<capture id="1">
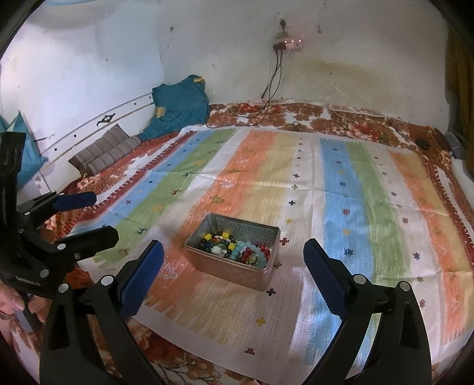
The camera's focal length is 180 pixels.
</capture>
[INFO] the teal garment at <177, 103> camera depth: 1.048 m
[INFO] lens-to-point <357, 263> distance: 0.277 m
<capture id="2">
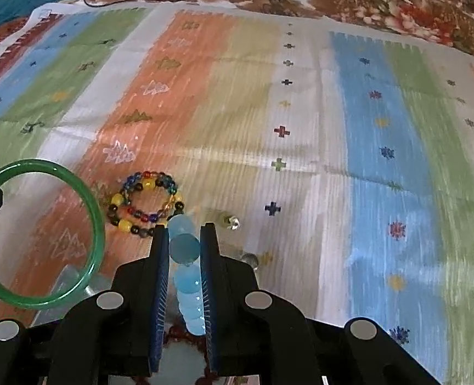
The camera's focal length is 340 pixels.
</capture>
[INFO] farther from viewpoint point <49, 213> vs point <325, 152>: point <325, 152>
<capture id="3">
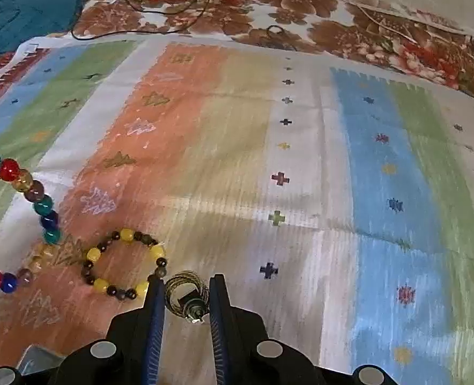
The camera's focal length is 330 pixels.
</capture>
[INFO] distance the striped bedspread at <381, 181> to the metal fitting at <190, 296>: 0.329 m
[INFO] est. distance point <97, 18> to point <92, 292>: 0.735 m
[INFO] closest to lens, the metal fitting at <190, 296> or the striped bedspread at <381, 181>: the metal fitting
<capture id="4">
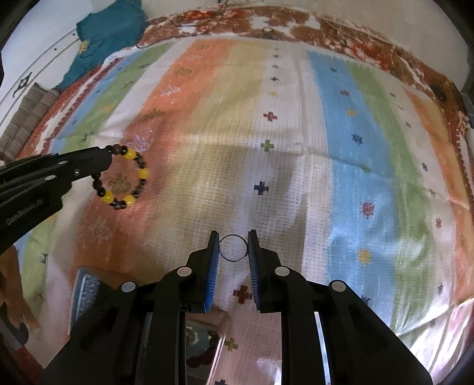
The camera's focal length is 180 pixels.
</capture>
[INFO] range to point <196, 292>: 0.068 m
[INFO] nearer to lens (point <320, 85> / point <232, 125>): point <232, 125>
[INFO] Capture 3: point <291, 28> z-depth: 0.679 m
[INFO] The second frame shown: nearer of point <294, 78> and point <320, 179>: point <320, 179>
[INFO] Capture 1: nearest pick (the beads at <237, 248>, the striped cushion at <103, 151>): the beads
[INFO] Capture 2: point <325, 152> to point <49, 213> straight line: 0.325 m
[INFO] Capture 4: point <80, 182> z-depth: 0.219 m
